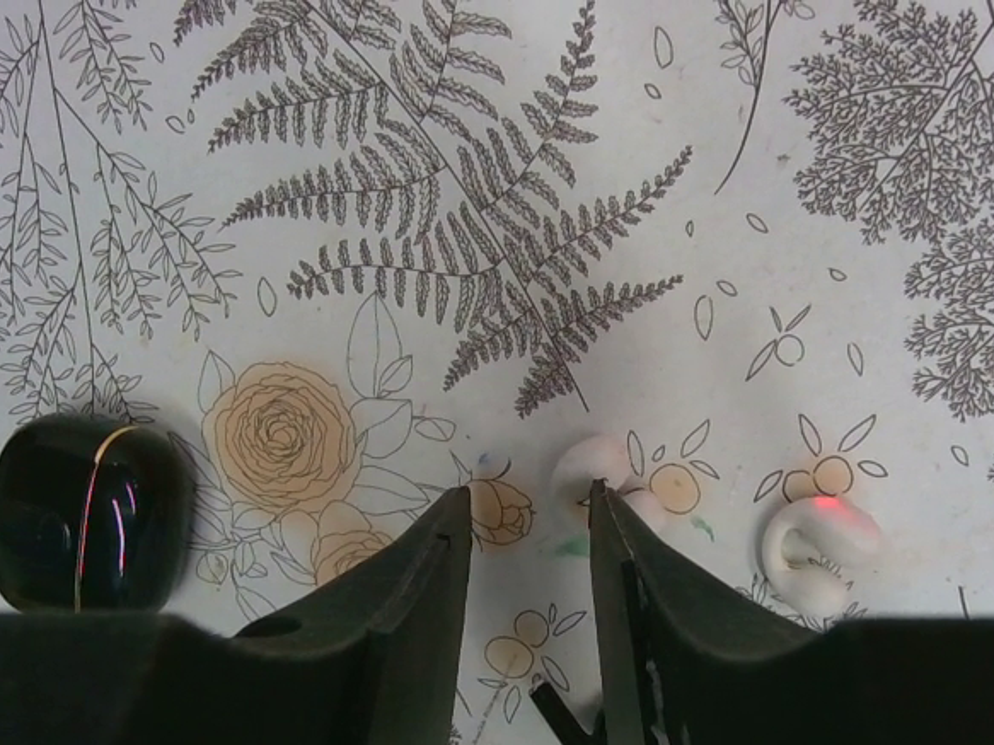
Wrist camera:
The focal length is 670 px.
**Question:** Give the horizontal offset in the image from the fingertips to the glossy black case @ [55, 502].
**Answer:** 0.110 meters left

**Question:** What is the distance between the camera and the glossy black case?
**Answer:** 0.153 meters

